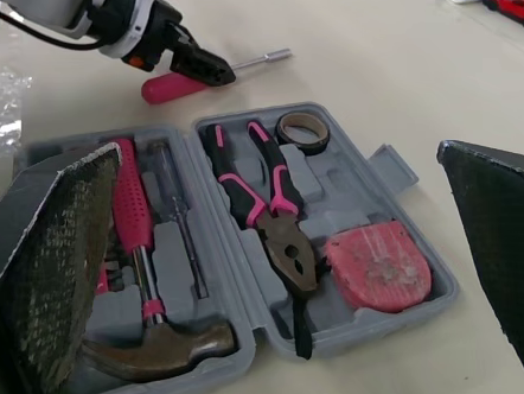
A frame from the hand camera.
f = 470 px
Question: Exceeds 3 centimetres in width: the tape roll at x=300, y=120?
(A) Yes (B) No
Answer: (A) Yes

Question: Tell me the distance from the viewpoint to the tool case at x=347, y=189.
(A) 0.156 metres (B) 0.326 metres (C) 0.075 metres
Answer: (B) 0.326 metres

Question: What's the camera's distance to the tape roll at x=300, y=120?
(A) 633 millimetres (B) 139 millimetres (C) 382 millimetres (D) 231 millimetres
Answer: (C) 382 millimetres

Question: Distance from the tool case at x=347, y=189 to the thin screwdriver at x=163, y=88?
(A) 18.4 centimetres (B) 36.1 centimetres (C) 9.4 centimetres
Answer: (A) 18.4 centimetres

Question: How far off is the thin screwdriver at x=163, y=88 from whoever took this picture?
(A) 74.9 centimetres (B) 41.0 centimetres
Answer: (B) 41.0 centimetres

